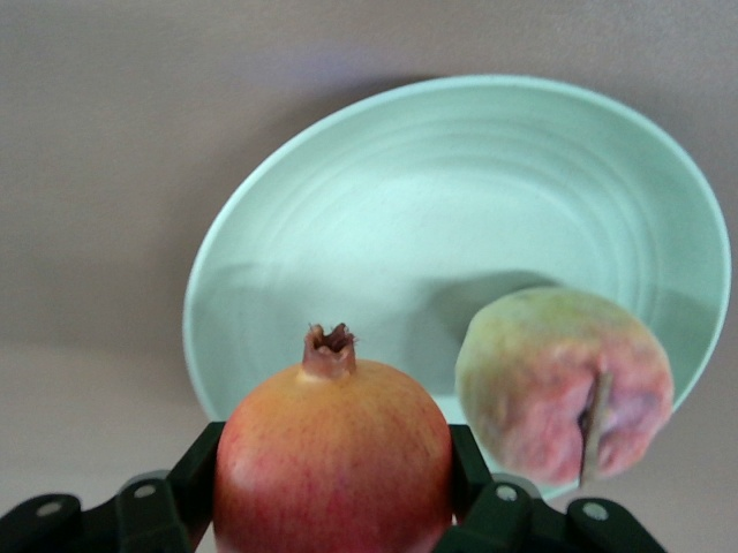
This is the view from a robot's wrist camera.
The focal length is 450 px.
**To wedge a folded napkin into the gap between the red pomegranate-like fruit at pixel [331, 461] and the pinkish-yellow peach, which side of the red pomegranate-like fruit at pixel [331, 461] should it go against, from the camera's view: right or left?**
right

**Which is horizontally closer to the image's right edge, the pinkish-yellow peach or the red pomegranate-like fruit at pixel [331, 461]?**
the pinkish-yellow peach

